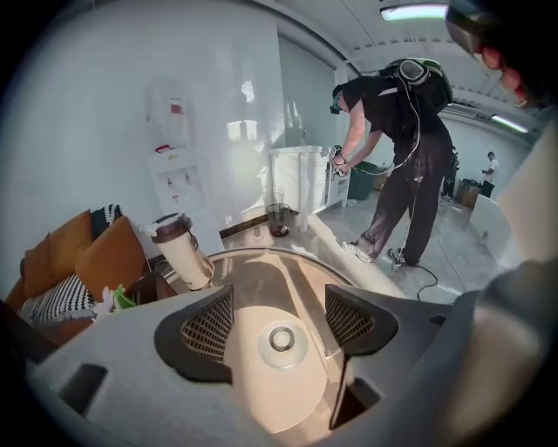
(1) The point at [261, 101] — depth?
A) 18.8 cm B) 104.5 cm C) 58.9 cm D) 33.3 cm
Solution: B) 104.5 cm
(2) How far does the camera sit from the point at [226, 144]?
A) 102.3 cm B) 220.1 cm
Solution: A) 102.3 cm
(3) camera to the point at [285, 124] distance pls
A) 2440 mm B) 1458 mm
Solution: B) 1458 mm
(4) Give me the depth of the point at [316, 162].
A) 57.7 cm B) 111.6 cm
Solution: B) 111.6 cm
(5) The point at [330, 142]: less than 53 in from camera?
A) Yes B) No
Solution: B) No
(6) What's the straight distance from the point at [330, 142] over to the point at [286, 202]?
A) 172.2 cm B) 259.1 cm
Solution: A) 172.2 cm
